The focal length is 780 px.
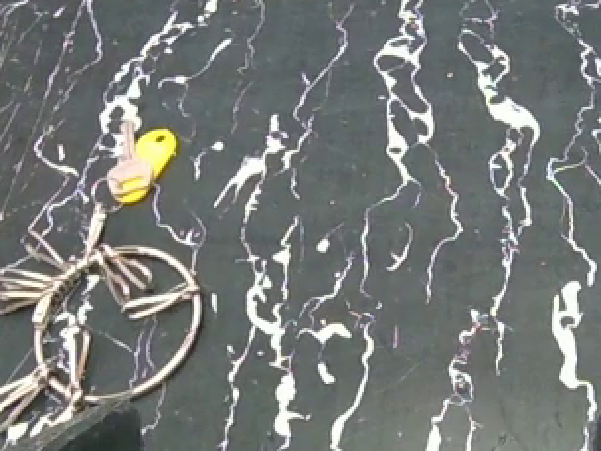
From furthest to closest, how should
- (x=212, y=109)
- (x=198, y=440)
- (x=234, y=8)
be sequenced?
(x=234, y=8), (x=212, y=109), (x=198, y=440)

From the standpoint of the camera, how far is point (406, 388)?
1.105 feet

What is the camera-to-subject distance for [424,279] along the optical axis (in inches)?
14.34

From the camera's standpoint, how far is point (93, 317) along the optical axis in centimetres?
39.5

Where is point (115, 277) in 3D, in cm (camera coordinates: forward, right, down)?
(39.6, -8.9, 2.7)

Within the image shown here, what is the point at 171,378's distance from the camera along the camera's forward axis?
0.37 metres

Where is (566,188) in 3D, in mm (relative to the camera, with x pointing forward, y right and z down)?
(374, 130, -18)

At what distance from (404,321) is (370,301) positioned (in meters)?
0.02

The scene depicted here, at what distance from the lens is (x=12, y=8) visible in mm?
537

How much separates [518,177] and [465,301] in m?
0.07

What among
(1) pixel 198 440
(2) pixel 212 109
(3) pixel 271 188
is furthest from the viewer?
(2) pixel 212 109

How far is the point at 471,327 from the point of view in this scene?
0.35 m

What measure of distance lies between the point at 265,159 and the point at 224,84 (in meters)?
0.06

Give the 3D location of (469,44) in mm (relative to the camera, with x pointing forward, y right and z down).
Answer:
(438, 94, -100)

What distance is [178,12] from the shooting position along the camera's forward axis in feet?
1.65

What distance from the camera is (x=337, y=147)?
41.9 cm

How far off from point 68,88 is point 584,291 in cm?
31.8

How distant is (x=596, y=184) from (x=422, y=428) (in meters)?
0.15

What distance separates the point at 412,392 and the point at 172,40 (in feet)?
0.88

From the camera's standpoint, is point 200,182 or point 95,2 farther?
point 95,2

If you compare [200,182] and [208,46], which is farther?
[208,46]

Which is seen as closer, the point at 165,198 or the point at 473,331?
the point at 473,331

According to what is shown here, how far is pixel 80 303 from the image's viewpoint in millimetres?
402
